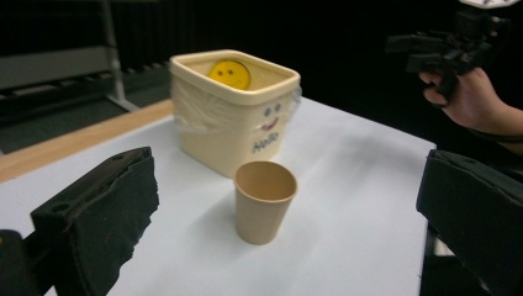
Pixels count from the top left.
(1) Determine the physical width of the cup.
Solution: 6.0 cm.
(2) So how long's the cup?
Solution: 9.8 cm.
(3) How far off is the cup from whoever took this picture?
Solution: 34.6 cm.
